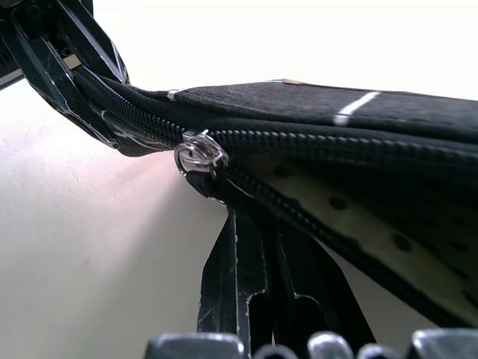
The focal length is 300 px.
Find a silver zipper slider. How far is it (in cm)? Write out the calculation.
Pixel: (198, 157)
Edges: (182, 136), (216, 178)
Span in the image = sqrt((216 - 182)^2 + (178 - 136)^2) = 54 px
True span ≈ 1.2 cm
Depth = focal length * true span / span in the image = 300 * 1.2 / 54 = 6.7 cm
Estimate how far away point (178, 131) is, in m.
0.07
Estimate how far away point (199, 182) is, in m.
0.07
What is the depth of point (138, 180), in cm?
16.2
